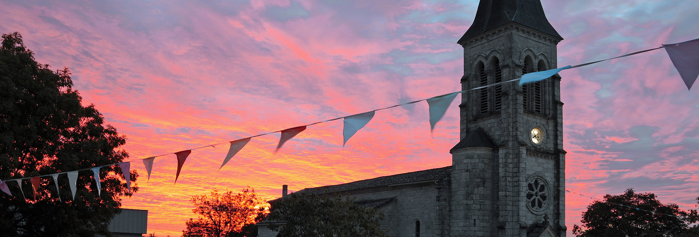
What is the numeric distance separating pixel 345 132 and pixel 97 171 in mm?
9956

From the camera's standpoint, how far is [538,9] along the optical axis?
32363mm

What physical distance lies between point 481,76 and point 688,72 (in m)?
23.2

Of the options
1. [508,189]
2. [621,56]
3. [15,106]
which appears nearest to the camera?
[621,56]

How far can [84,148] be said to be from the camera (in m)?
22.2

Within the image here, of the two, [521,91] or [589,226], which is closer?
[521,91]

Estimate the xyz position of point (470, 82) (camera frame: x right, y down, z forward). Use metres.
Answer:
(7.46, -2.22, 31.70)

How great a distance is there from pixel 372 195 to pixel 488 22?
13.9 metres

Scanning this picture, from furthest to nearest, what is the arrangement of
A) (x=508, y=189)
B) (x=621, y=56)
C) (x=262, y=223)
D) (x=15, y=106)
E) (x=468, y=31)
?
1. (x=262, y=223)
2. (x=468, y=31)
3. (x=508, y=189)
4. (x=15, y=106)
5. (x=621, y=56)

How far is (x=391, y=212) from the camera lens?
106 feet

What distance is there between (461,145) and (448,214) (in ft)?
12.9

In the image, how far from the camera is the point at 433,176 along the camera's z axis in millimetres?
30627

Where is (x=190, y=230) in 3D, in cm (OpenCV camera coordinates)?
(-1811, 1280, 5832)

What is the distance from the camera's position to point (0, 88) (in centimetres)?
2032

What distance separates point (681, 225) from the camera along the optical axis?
4432 cm

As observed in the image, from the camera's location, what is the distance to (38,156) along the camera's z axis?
2120 centimetres

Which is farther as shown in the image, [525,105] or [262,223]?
[262,223]

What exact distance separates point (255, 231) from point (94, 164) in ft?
141

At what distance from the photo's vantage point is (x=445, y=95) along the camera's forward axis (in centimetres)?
1086

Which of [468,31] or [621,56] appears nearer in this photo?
[621,56]

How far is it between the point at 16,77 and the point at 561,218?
28213mm

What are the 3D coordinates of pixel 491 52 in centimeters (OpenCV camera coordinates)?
(846, -395, 3051)

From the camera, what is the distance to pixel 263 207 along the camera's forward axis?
38.0 meters
